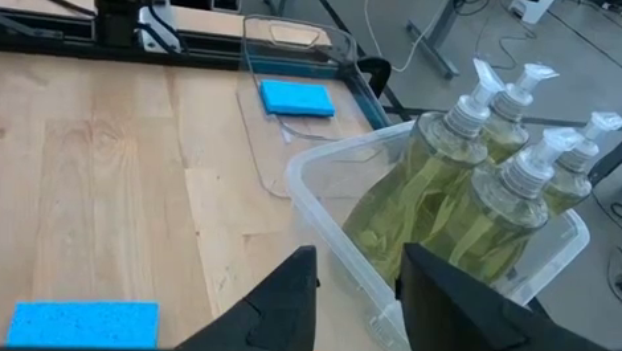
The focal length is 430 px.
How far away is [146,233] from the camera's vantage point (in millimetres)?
419

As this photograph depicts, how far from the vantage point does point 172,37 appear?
2.083 feet

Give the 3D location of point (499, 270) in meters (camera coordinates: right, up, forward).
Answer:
(0.156, -0.079, 0.348)

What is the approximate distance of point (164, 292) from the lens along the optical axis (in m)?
0.38

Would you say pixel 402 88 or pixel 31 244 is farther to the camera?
pixel 402 88

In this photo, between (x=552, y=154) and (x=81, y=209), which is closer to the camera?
(x=552, y=154)

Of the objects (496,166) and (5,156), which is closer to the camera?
(496,166)

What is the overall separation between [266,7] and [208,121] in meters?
2.54

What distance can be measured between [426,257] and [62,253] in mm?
379

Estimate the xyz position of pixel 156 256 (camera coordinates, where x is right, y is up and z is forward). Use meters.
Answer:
(-0.147, -0.077, 0.406)

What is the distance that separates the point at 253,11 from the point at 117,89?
7.952 feet

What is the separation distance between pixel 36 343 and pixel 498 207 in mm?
349

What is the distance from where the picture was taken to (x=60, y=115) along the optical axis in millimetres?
493

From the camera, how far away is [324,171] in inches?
14.33

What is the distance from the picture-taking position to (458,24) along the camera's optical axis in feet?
12.70

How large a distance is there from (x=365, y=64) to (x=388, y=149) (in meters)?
0.38

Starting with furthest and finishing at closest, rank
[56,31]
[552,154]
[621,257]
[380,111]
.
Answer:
[621,257]
[380,111]
[56,31]
[552,154]

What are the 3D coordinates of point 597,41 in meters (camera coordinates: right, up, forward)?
(3.130, 1.458, 4.627)

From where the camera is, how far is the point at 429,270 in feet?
0.28

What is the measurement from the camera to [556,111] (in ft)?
10.35

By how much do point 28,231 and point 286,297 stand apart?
399 millimetres

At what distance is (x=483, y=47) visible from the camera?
12.011 ft

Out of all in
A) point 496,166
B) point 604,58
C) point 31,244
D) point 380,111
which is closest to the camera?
point 496,166
